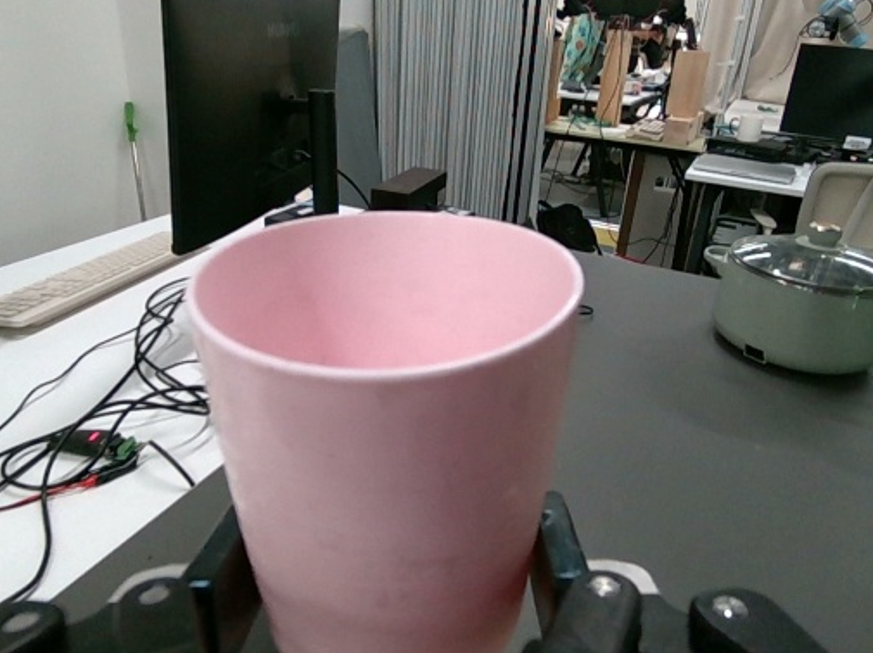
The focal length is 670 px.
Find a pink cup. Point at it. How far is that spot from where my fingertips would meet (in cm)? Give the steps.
Where the fingertips would meet: pixel (400, 554), depth ~ 16.4 cm
Pink cup: pixel (386, 353), depth ~ 15.1 cm
Forward = object depth - fingertip depth = 15.1 - 16.4 = -1.3 cm
Right of the fingertips ~ -0.2 cm
Down from the fingertips ~ -5.0 cm
Total distance = sqrt(forward**2 + right**2 + down**2) = sqrt((-1.3)**2 + (-0.2)**2 + (-5.0)**2) = 5.2 cm
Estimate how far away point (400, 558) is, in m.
0.100
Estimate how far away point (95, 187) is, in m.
2.441
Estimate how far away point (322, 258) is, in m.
0.141
